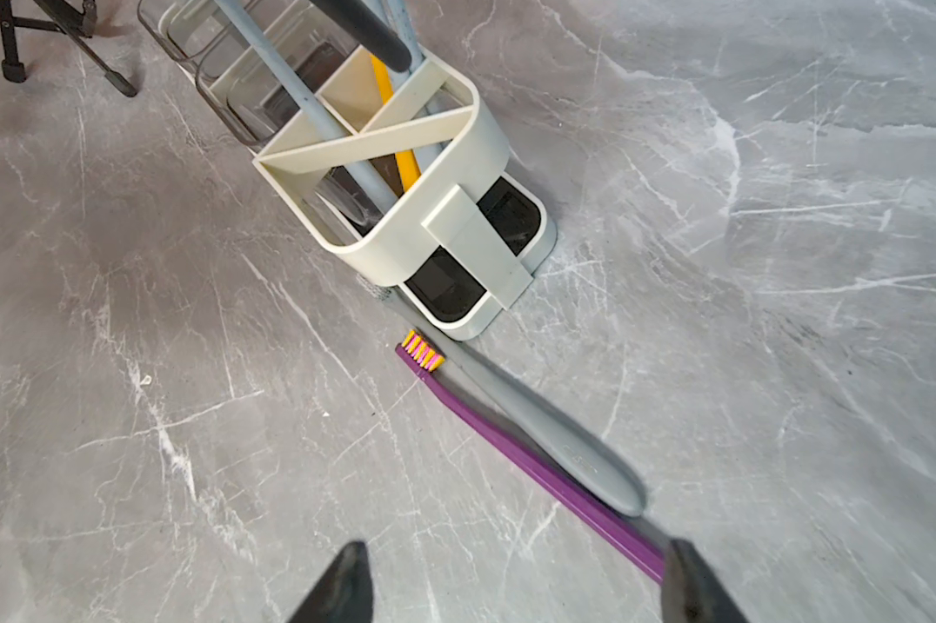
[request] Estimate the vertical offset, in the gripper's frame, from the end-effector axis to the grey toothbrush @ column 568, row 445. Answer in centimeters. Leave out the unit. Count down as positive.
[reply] +11.0
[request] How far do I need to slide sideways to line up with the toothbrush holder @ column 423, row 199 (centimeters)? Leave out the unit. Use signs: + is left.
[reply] +3.8
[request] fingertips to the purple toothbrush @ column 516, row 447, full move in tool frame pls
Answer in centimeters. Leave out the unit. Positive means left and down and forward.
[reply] (+0.2, +11.2, +13.8)
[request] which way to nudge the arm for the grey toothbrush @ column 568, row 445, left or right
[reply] right
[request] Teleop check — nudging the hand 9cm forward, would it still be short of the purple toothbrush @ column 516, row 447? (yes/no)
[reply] yes
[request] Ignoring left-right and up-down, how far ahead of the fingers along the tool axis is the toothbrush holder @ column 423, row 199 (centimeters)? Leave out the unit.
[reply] 14.6
